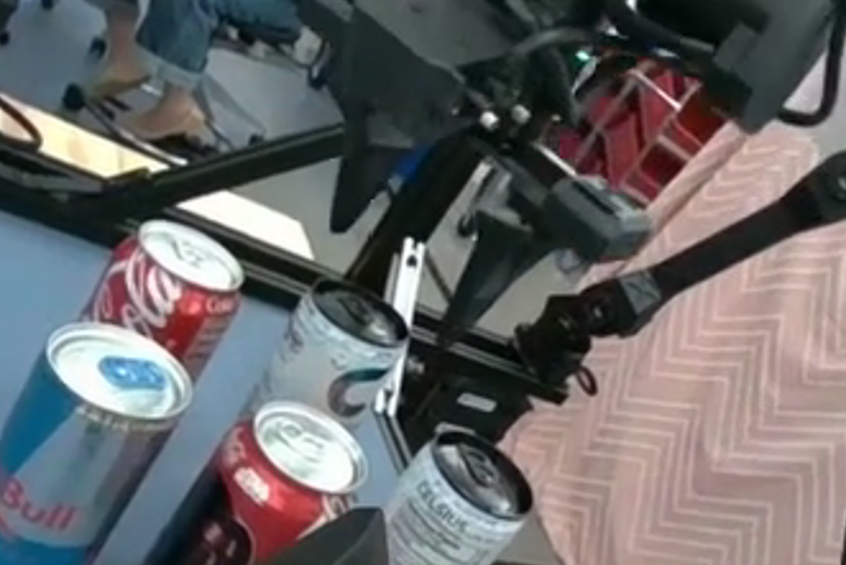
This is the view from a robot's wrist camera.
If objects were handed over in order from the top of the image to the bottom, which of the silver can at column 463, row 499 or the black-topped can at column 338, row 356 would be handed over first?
the black-topped can
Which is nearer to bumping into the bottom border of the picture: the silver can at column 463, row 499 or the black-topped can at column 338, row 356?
the silver can
